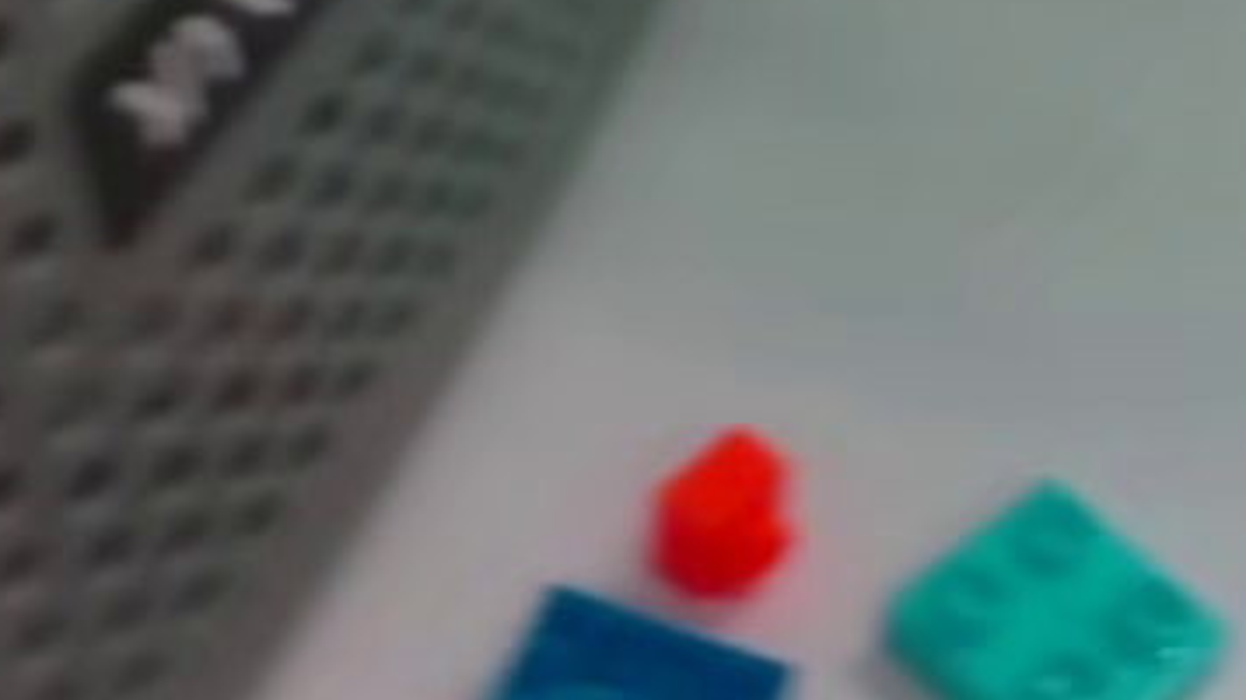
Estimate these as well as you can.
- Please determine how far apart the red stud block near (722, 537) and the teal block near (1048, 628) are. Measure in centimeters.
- approx. 4.2cm
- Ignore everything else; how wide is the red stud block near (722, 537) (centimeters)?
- approx. 1.6cm
